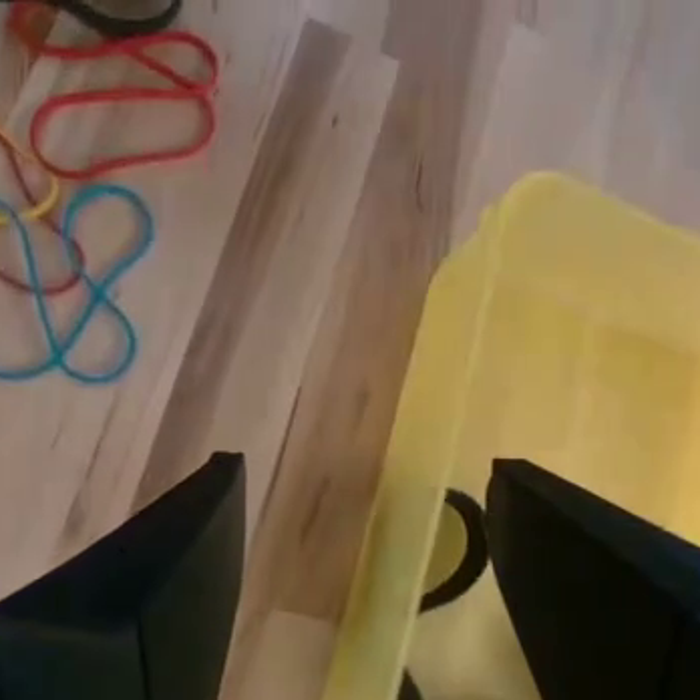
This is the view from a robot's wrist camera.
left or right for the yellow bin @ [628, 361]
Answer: right
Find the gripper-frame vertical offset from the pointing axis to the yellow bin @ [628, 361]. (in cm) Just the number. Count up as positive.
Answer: -4.4
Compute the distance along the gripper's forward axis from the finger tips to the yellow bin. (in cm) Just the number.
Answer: 17.3
